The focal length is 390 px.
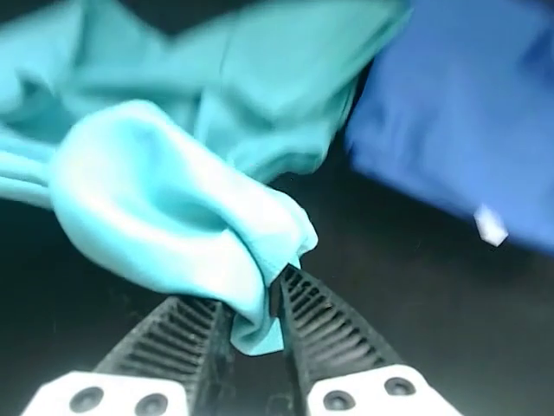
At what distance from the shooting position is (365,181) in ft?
0.90

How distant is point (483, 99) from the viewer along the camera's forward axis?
25.5 cm

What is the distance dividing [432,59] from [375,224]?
114mm

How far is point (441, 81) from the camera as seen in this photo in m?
0.25

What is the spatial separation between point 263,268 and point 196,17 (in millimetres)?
223

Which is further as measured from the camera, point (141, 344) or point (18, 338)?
point (18, 338)

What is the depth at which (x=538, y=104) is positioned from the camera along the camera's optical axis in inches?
10.16

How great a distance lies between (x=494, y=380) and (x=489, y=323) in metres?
0.04

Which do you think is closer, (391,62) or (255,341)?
(255,341)

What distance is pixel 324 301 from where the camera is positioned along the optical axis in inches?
4.16

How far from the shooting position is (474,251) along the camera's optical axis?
0.894ft

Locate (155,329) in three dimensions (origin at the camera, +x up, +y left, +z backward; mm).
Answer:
(-31, 28, -95)

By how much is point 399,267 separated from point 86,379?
0.23 m

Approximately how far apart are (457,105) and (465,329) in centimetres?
14.8

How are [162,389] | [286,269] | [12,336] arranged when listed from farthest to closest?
[12,336] > [286,269] > [162,389]

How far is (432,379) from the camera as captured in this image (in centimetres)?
25.8

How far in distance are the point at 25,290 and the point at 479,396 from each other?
30.1 cm

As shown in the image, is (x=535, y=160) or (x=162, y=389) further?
(x=535, y=160)

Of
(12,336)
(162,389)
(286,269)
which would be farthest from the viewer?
(12,336)

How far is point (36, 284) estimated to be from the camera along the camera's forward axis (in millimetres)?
251

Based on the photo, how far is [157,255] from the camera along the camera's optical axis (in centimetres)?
11.1

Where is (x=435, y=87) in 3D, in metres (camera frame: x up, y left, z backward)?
(0.073, -0.104, -0.252)

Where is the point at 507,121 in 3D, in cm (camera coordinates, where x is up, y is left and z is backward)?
(5.2, -15.1, -25.4)
